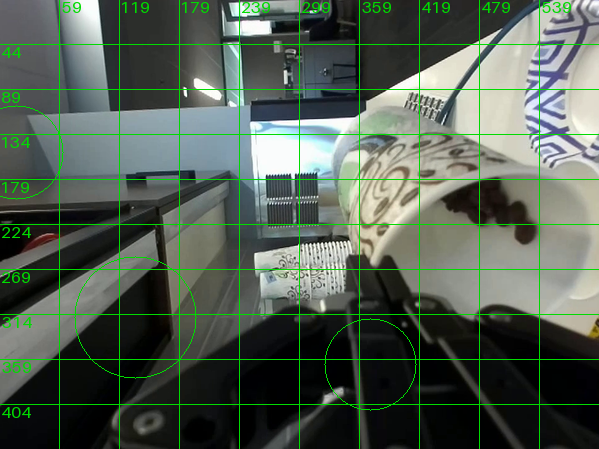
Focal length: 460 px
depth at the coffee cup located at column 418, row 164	0.17 meters.
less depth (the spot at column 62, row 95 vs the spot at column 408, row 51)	The spot at column 62, row 95.
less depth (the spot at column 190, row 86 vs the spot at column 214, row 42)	The spot at column 190, row 86.
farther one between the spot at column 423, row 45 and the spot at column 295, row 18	The spot at column 295, row 18.
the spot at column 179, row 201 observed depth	1.35 meters.
